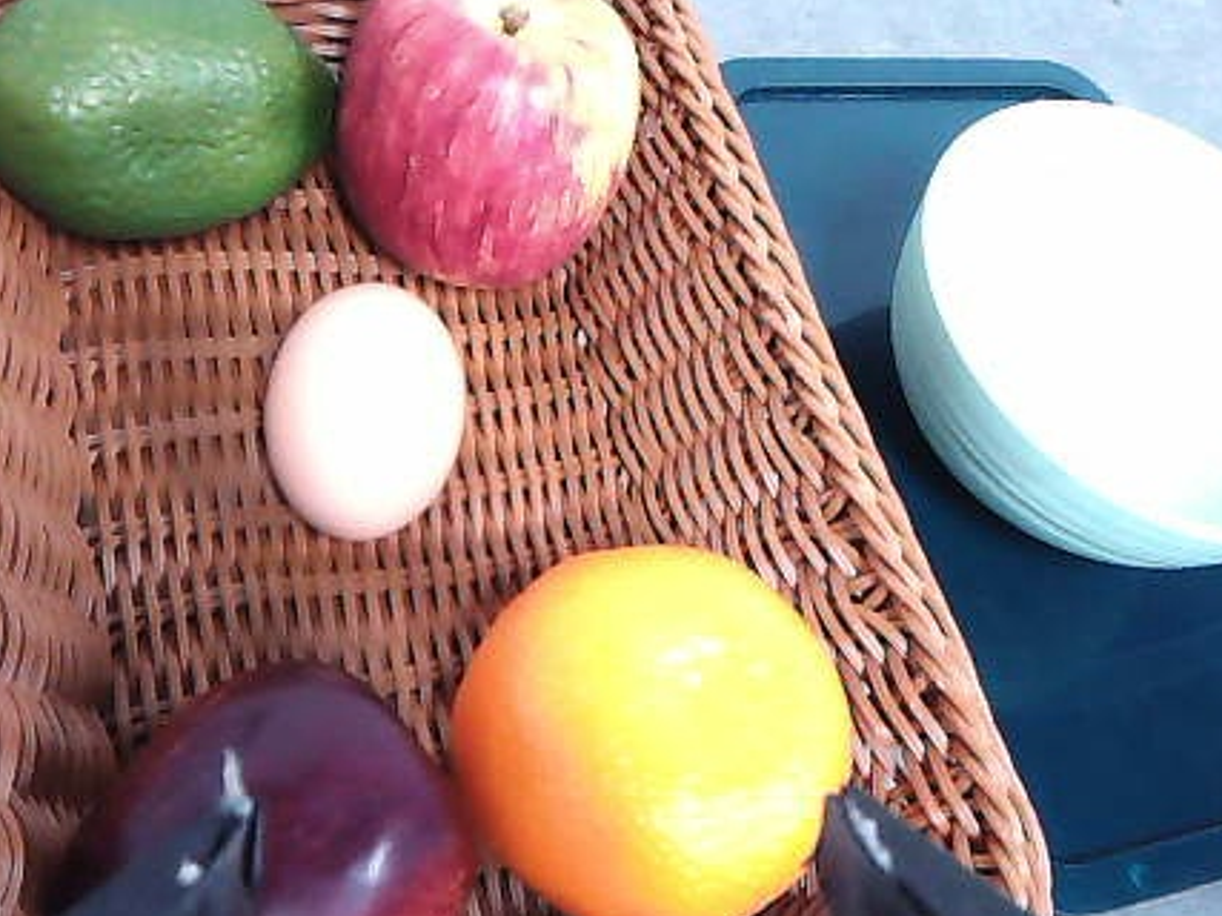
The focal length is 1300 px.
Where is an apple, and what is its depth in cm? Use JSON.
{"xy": [490, 90], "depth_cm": 28.3}
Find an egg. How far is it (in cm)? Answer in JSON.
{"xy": [367, 385], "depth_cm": 27.3}
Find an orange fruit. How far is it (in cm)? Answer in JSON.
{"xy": [648, 734], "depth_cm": 23.3}
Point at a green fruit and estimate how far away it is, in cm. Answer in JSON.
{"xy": [138, 104], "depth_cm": 27.9}
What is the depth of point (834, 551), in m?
0.283
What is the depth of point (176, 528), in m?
0.290
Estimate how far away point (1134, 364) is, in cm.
39.6
